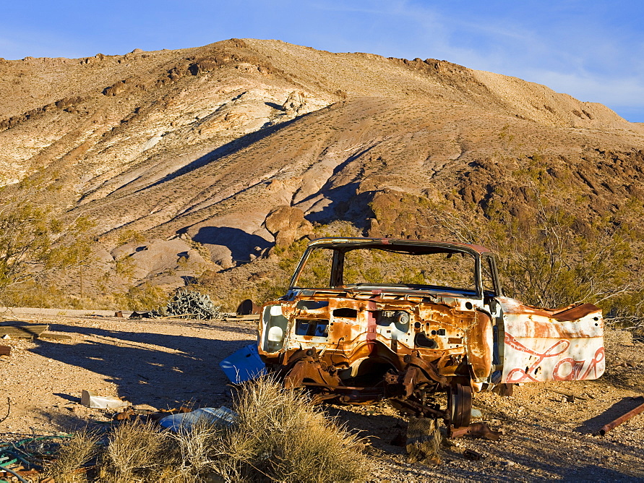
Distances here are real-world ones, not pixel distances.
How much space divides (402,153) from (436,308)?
39581mm

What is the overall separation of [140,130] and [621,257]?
2315 inches

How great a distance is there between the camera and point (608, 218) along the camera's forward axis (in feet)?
47.1

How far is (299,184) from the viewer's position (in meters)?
43.0

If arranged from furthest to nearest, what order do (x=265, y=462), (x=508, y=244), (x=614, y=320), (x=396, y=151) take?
(x=396, y=151)
(x=508, y=244)
(x=614, y=320)
(x=265, y=462)

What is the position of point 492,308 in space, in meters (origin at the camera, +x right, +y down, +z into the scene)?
(1.48, 0.58, 5.38)

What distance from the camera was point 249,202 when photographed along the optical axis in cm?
3980

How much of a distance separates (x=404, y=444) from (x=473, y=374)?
0.91 meters

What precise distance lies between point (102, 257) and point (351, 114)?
2725 centimetres

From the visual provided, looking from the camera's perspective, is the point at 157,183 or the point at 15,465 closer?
the point at 15,465

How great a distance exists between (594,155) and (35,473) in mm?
43637

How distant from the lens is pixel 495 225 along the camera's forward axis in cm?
1370

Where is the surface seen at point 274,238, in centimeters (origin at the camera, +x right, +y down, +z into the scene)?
(-269, -14, 3511)

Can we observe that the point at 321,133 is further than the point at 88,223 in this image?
Yes

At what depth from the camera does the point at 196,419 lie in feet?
14.7

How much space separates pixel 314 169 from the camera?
44.5 metres

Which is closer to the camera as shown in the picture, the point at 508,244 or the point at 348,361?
the point at 348,361

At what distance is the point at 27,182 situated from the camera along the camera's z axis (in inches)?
541

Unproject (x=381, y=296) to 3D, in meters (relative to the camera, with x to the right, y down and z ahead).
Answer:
(0.52, 0.48, 5.41)

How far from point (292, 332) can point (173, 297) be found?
13.5 meters

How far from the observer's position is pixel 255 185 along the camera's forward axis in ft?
142

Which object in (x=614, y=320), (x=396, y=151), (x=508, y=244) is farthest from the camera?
(x=396, y=151)

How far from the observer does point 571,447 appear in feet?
16.2
